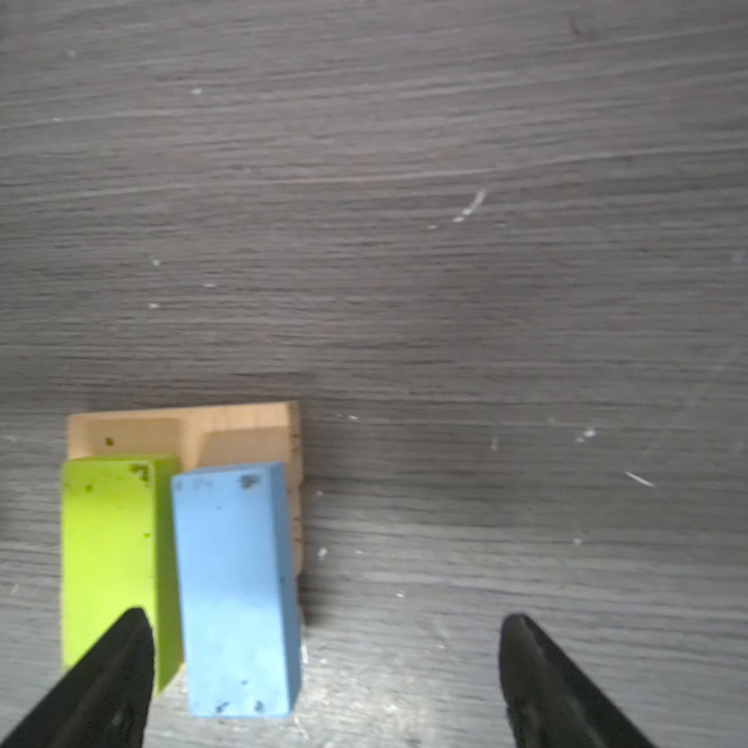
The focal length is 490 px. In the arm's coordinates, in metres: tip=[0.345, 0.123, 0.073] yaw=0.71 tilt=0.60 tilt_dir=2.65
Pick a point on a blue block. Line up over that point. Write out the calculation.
Blue block: at (234, 582)
Spot straight below the gripper: (370, 547)
Error right in the image ≈ -0.033 m
Error up in the image ≈ -0.003 m
Image right, in the arm's axes = (cos(yaw), sin(yaw)) = (cos(0.71), sin(0.71)) = (0.758, 0.652)
Image up, in the arm's axes = (-sin(yaw), cos(yaw)) = (-0.652, 0.758)
Move = error right × image right + error up × image up = -0.033 × (0.758, 0.652) + (-0.003) × (-0.652, 0.758) = (-0.023, -0.024) m
Goal = tip + move = (0.345, 0.123) + (-0.023, -0.024) = (0.322, 0.099) m
Distance to move = √((-0.023)² + (-0.024)²) = 0.033 m
Lined up already (within 0.02 m)? 0.033 ≥ 0.02, so no
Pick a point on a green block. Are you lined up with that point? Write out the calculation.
Green block: at (110, 545)
Spot straight below the gripper: (370, 547)
Error right in the image ≈ -0.071 m
Error up in the image ≈ 0.005 m
Image right, in the arm's axes = (cos(yaw), sin(yaw)) = (cos(0.71), sin(0.71)) = (0.758, 0.652)
Image up, in the arm's axes = (-sin(yaw), cos(yaw)) = (-0.652, 0.758)
Move = error right × image right + error up × image up = -0.071 × (0.758, 0.652) + 0.005 × (-0.652, 0.758) = (-0.057, -0.043) m
Goal = tip + move = (0.345, 0.123) + (-0.057, -0.043) = (0.288, 0.080) m
Distance to move = √((-0.057)² + (-0.043)²) = 0.071 m
Lined up (within 0.02 m)? 0.071 ≥ 0.02, so no
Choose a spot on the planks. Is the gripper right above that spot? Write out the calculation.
Planks: at (187, 428)
Spot straight below the gripper: (370, 547)
Error right in the image ≈ -0.054 m
Error up in the image ≈ 0.035 m
Image right, in the arm's axes = (cos(yaw), sin(yaw)) = (cos(0.71), sin(0.71)) = (0.758, 0.652)
Image up, in the arm's axes = (-sin(yaw), cos(yaw)) = (-0.652, 0.758)
Move = error right × image right + error up × image up = -0.054 × (0.758, 0.652) + 0.035 × (-0.652, 0.758) = (-0.064, -0.009) m
Goal = tip + move = (0.345, 0.123) + (-0.064, -0.009) = (0.281, 0.114) m
Distance to move = √((-0.064)² + (-0.009)²) = 0.065 m
Lined up (within 0.02 m)? 0.065 ≥ 0.02, so no
